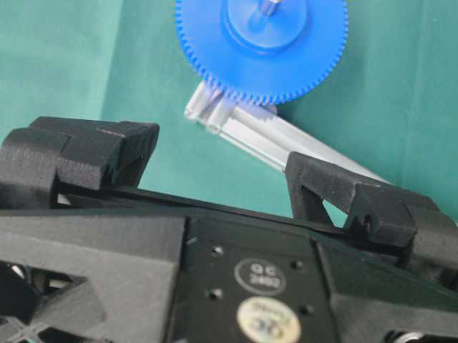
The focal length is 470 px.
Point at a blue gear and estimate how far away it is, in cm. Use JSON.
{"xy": [265, 60], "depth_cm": 31.6}
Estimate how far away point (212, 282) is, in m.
0.083
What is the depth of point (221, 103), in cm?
33.1
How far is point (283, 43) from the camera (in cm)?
30.8
